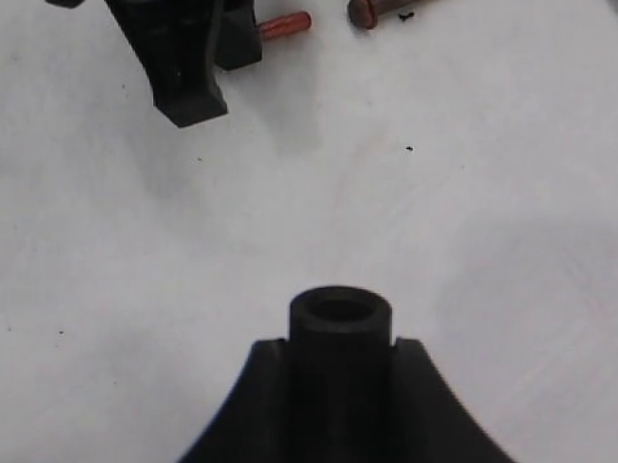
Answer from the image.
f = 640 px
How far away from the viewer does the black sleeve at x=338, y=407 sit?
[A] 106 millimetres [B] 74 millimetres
A
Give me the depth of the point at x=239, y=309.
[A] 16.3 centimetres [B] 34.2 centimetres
B
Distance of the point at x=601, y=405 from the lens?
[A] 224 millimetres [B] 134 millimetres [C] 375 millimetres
C
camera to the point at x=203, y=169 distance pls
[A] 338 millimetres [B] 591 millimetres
A
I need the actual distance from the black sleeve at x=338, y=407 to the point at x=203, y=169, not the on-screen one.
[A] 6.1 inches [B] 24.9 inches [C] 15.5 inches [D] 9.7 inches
D
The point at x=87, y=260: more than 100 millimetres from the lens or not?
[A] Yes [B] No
A
